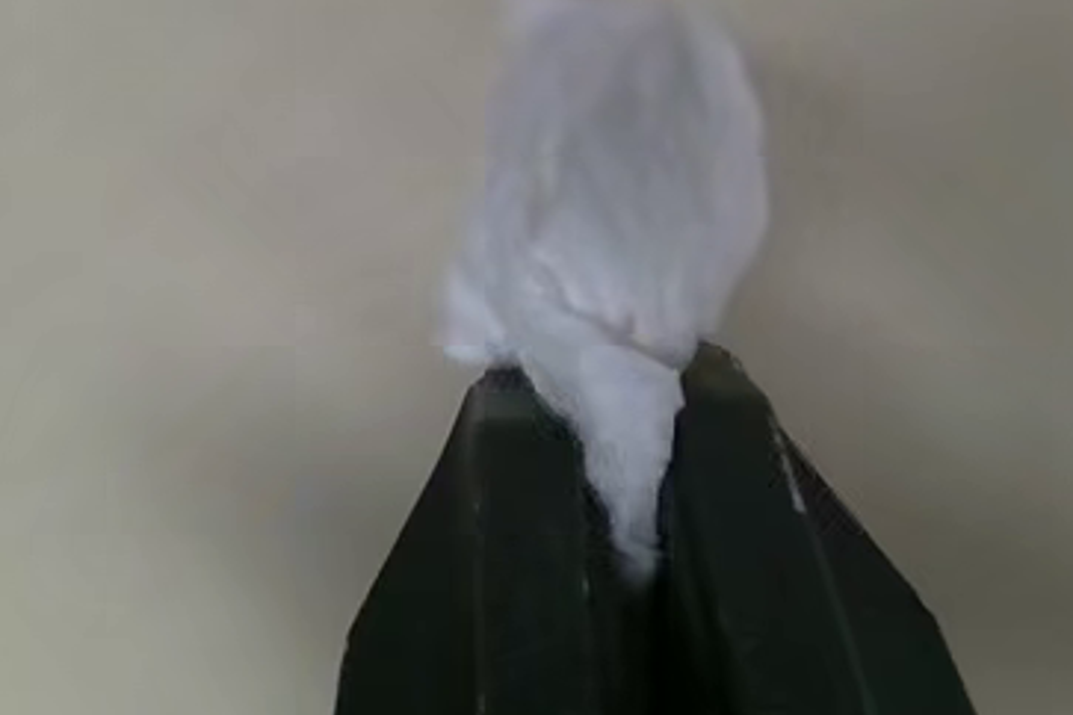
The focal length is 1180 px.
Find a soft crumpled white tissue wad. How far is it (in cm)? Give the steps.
Pixel: (610, 226)
Edges: (458, 251), (726, 309)
Span in pixels = sqrt((726 - 458)^2 + (309 - 251)^2) = 274 px
Physical span ≈ 2.1 cm
Depth = focal length * physical span / span in pixels = 1180 * 2.1 / 274 = 9.0 cm
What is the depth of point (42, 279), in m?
0.112
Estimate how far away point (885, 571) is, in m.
0.065
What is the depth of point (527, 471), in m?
0.068
